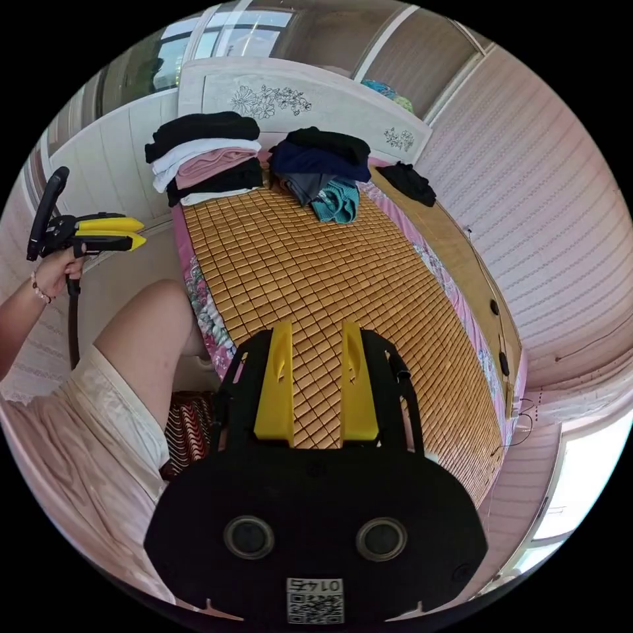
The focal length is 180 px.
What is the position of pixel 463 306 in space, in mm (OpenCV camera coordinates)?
(640, -66, 659)

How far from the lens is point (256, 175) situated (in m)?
0.470

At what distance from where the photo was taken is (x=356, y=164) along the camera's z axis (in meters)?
0.458

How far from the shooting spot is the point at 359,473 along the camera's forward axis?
0.042 m

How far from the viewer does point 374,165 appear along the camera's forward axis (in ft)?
3.283

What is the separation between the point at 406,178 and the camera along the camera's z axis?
0.984m

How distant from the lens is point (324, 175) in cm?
48.1

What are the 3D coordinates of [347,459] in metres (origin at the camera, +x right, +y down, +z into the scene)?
(0.009, 0.041, 0.046)

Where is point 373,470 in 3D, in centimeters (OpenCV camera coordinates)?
(1.6, 4.3, 4.2)

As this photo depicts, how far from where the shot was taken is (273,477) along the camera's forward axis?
1.59 inches

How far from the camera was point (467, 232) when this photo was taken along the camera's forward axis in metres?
1.163

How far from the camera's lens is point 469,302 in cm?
70.4
